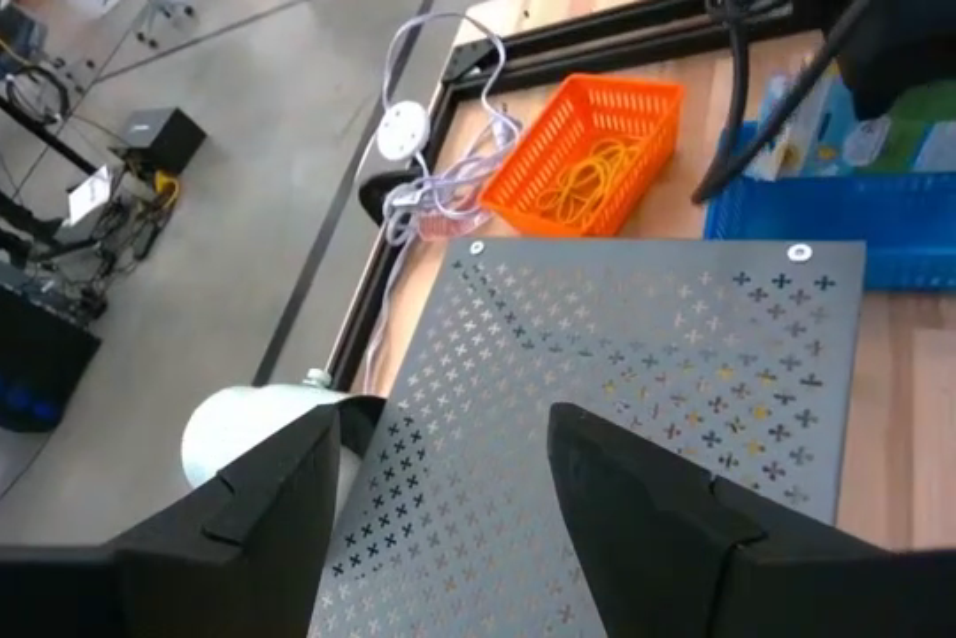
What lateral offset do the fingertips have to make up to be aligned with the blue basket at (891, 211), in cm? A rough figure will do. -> right by 31 cm
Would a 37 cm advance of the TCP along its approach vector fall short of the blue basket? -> no
